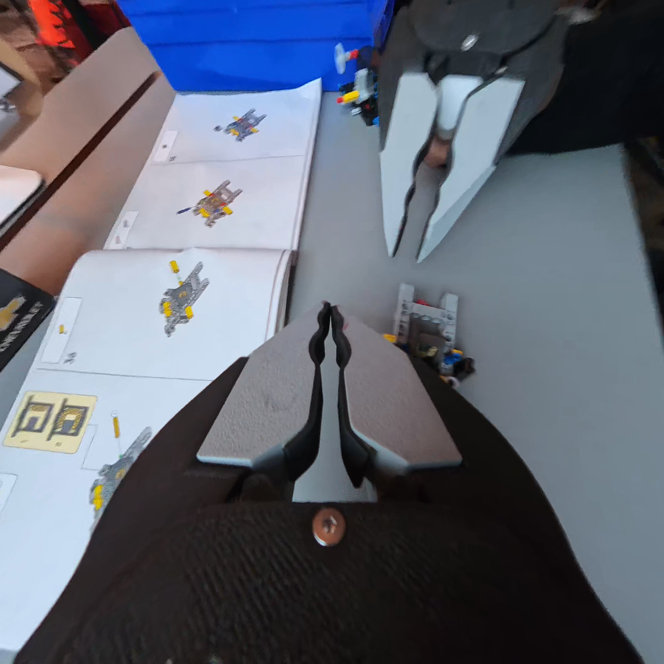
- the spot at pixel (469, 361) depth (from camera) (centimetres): 17.2
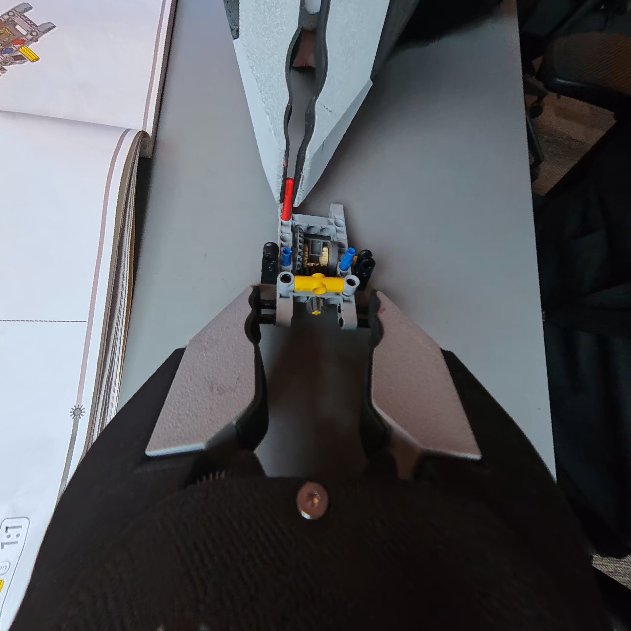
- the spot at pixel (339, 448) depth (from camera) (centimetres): 13.9
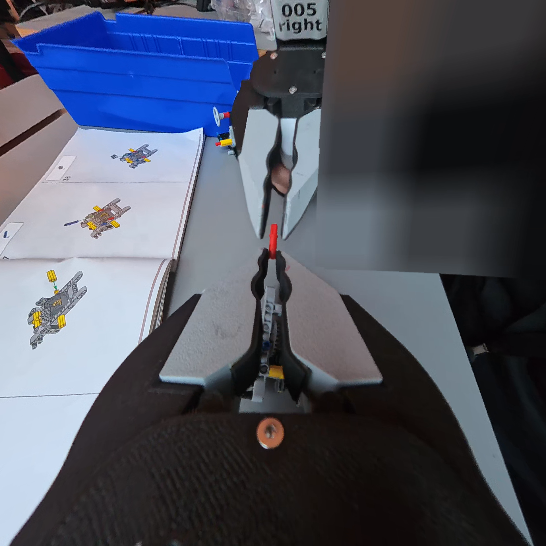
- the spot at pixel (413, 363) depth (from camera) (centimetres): 6.9
